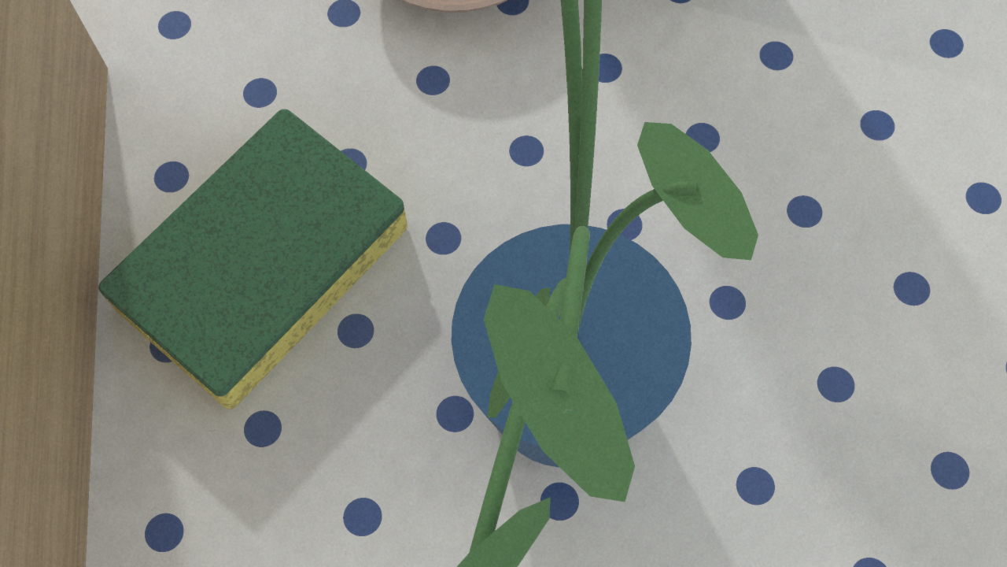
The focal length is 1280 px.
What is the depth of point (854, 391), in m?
0.525
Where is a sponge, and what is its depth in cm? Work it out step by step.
Position in the image: (256, 257)
Edges: (161, 351), (348, 157)
Apparent size = √((348 − 161)² + (351 − 157)²) = 269 px
True size ≈ 11.0 cm
Depth = focal length × true size / apparent size = 1280 × 11.0 / 269 = 52.3 cm
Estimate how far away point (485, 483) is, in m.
0.512
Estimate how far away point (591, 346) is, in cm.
45.2
